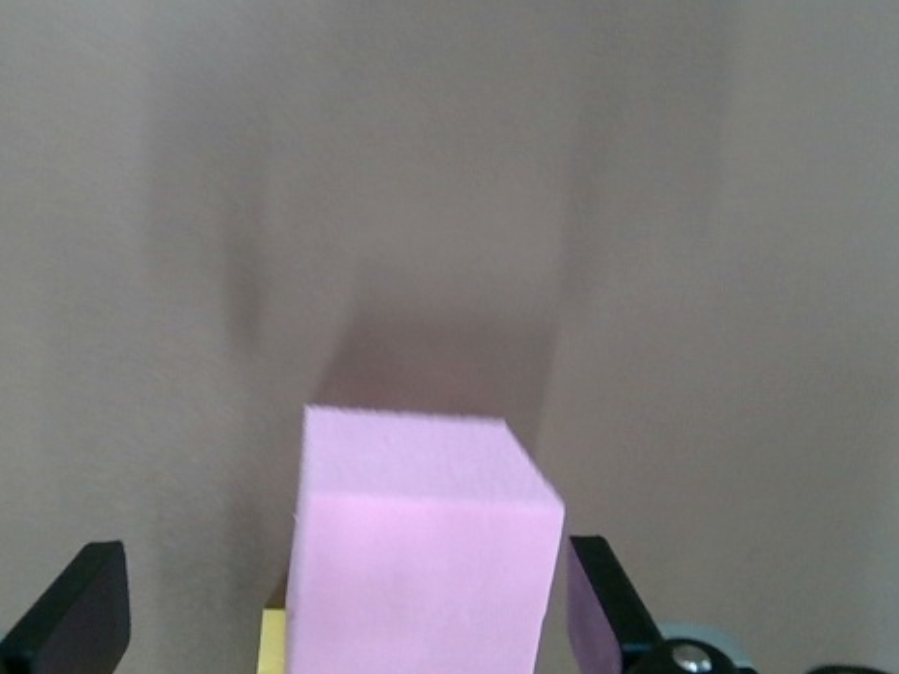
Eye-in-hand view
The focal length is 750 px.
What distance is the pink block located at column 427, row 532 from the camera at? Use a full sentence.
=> The scene depth at the pink block located at column 427, row 532 is 16.3 cm.
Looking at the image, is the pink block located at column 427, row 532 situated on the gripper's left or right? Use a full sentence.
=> Aligning the TCP with the pink block located at column 427, row 532 requires a shift to the right.
